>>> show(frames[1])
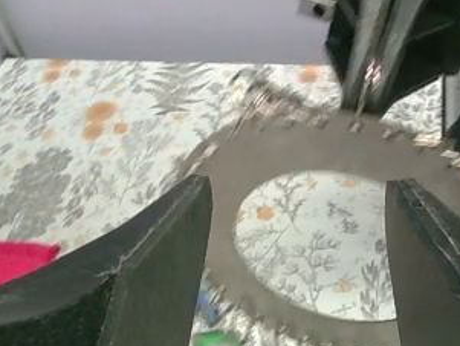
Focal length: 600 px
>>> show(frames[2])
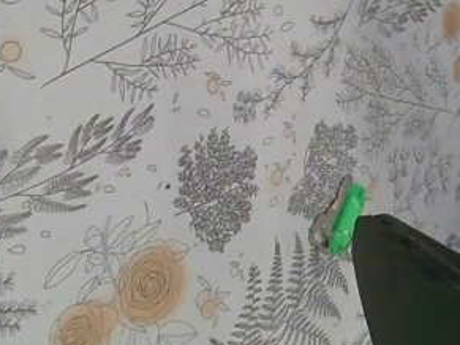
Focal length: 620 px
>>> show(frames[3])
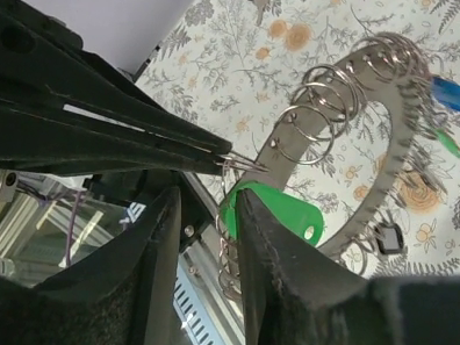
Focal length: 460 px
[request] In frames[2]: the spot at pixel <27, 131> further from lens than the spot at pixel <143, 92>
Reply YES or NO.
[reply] NO
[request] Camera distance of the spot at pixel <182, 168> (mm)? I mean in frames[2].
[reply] 295
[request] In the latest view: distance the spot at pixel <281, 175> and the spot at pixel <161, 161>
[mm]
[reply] 48
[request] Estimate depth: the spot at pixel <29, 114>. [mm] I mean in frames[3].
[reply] 132
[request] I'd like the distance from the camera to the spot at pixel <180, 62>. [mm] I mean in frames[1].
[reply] 928
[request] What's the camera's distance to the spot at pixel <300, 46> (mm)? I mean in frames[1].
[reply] 909
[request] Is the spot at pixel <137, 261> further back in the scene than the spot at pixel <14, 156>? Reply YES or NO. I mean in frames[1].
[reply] NO
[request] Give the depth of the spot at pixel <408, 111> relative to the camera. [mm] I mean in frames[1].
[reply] 765
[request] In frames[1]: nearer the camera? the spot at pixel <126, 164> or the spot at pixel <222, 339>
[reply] spot at pixel <222, 339>
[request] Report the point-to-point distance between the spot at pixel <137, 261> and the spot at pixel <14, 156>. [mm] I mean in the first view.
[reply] 796
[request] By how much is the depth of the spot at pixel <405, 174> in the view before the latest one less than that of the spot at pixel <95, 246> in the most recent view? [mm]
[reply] 295
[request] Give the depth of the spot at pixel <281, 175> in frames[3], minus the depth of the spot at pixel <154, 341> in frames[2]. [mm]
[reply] -121
